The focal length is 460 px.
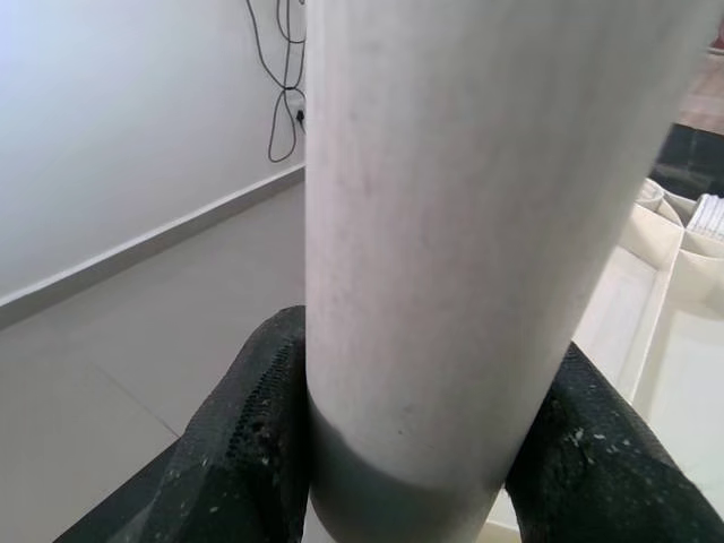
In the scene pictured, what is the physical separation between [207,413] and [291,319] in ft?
0.07

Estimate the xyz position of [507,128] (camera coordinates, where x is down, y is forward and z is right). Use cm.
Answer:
(-1.3, 4.3, 1.4)

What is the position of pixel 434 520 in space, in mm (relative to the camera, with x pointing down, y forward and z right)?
(38, 69, 11)

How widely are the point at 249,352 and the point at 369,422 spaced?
0.079 feet

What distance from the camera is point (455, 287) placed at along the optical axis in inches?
2.00

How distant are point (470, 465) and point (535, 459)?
0.039ft

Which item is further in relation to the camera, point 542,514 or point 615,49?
point 542,514

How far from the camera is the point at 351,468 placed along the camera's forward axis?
6.6cm

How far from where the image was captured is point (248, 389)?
66 mm

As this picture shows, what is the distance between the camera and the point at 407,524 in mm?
69

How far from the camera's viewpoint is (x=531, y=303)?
0.171 ft

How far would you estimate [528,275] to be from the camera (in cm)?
5.1

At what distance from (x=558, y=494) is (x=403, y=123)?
0.177 ft

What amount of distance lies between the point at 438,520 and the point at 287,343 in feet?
0.12

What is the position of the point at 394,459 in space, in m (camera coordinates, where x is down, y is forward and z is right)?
(0.026, 0.061, 0.004)

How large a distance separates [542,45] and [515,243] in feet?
0.06

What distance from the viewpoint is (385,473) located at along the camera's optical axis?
0.06 metres

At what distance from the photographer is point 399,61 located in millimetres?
42

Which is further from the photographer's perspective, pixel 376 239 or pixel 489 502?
pixel 489 502

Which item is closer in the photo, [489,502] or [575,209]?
[575,209]

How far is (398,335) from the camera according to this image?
53 millimetres
